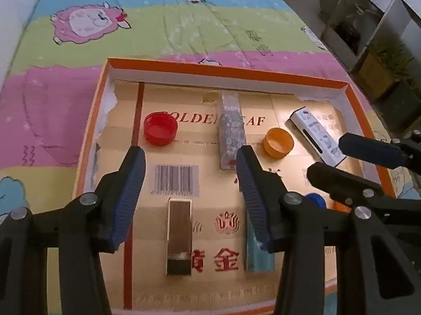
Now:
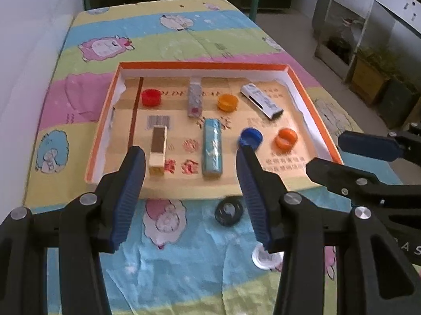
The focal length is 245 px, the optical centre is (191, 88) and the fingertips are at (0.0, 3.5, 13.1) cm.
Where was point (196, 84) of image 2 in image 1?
[233, 110]
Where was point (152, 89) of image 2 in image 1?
[160, 111]
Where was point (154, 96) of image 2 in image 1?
[165, 125]
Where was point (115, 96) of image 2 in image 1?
[100, 119]
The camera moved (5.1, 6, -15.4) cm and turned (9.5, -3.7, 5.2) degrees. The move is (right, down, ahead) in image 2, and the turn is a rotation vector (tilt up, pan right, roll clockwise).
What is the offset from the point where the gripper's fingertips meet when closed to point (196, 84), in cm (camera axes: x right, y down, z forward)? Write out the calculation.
In image 1: (233, 110)
Lens distortion: small
Without the rotation = (233, 110) rotated by (-9.5, 3.7, -5.2) degrees = (255, 148)
Parallax in y = 148 − 84 = 64 px
Pixels from centre = 148 − 88 = 60 px
Depth = (focal length × move down − pixels from centre × move ahead) / parallax = (245 × 6 − 60 × (-15.4)) / 64 = (1470 − (-924)) / 64 = 2394 / 64 = 37.4 cm
Right of the camera = (x − centre x) × depth / focal length = (196 − 191) × 37.4 / 245 = 0.8 cm
Down from the camera = (y − centre y) × depth / focal length = (84 − 88) × 37.4 / 245 = -0.6 cm
Offset = (right, down, depth) − fingertips = (0.8, -0.6, 37.4) − (0.0, 3.5, 13.1) = (0.8, -4.1, 24.3) cm
Would the fingertips close on that exact spot? no
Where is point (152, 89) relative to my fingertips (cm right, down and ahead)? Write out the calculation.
In image 1: (160, 111)
Lens distortion: small
Without the rotation = (160, 111) rotated by (-9.5, 3.7, -5.2) degrees = (179, 155)
Parallax in y = 155 − 89 = 66 px
Pixels from centre = 155 − 88 = 67 px
Depth = (focal length × move down − pixels from centre × move ahead) / parallax = (245 × 6 − 67 × (-15.4)) / 66 = (1470 − (-1031.8)) / 66 = 2501.8 / 66 = 37.9 cm
Right of the camera ≈ -6.1 cm
Down from the camera ≈ 0.0 cm
Offset = (right, down, depth) − fingertips = (-6.1, 0.0, 37.9) − (0.0, 3.5, 13.1) = (-6.1, -3.5, 24.8) cm
Would the fingertips close on that exact spot? no
